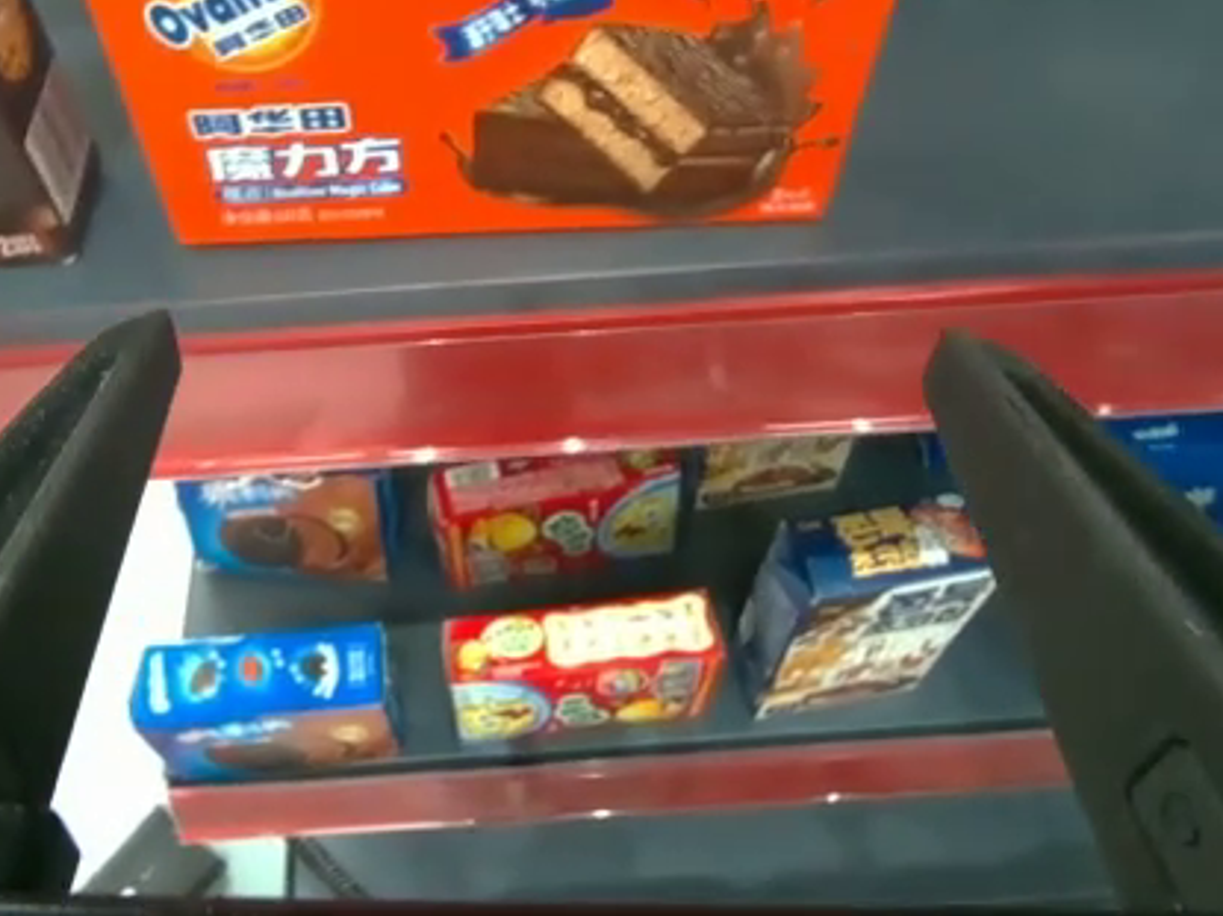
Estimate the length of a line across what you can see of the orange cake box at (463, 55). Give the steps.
Physical size: about 16.9 cm
Edges: (110, 55), (873, 55)
Size in pixels = 873 - 110 = 763 px
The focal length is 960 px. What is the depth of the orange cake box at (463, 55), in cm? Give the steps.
Depth = focal length * physical size / size in pixels = 960 * 16.9 / 763 = 21.3 cm
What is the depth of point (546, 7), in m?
0.203
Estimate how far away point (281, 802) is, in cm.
57.9
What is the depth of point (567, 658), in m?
0.522
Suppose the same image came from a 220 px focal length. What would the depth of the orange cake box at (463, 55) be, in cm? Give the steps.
Depth = focal length * physical size / size in pixels = 220 * 16.9 / 763 = 4.9 cm
